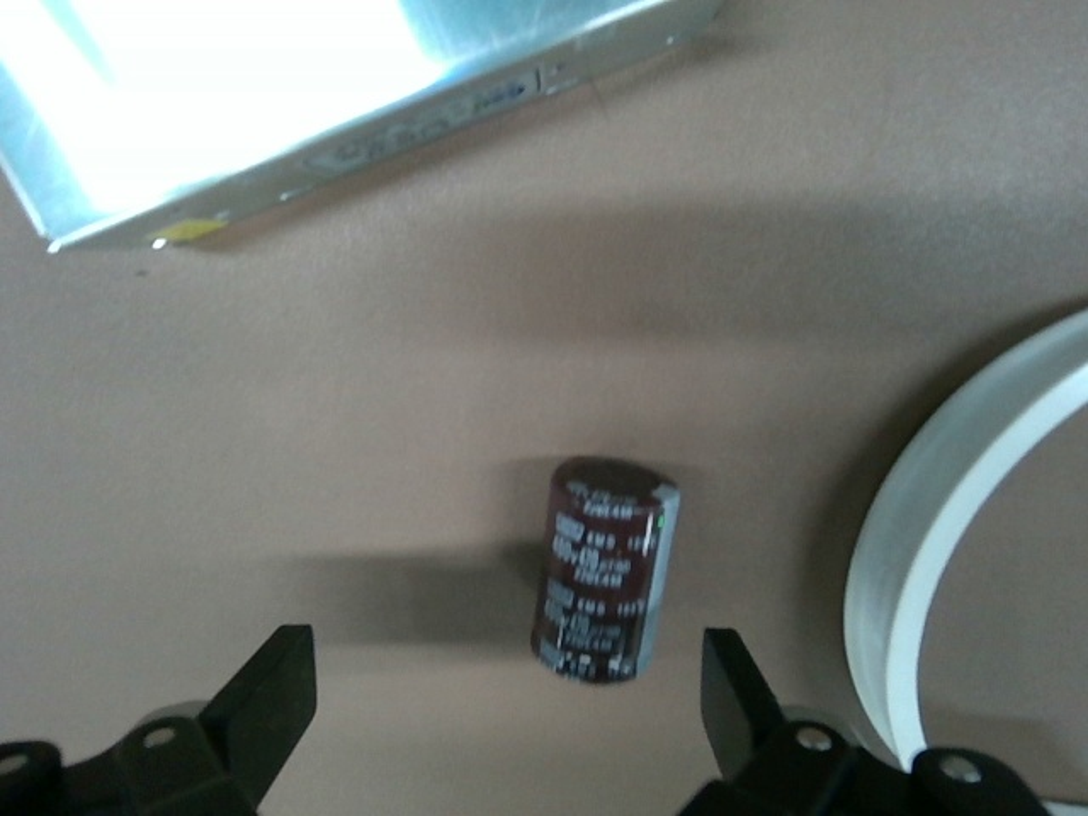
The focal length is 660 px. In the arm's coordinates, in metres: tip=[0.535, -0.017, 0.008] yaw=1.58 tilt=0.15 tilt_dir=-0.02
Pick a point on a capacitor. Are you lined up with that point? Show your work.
Capacitor: at (614, 509)
Going straight down, the gripper lands at: (512, 626)
Gap right in the picture: about 0.025 m
Gap up in the picture: about 0.046 m
Picture right, in the arm's axes = (cos(yaw), sin(yaw)) = (cos(1.58), sin(1.58)) = (-0.009, 1.000)
Picture up, in the arm's axes = (-sin(yaw), cos(yaw)) = (-1.000, -0.009)
Move = gap right * picture right + gap up * picture up = 0.025 * (-0.009, 1.000) + 0.046 * (-1.000, -0.009) = (-0.046, 0.025) m
New position = tip + move = (0.535, -0.017) + (-0.046, 0.025) = (0.489, 0.008) m
Length of the move = sqrt((-0.046)^2 + 0.025^2) = 0.052 m
Lined up (within 0.02 m)? 0.052 >= 0.02, so no
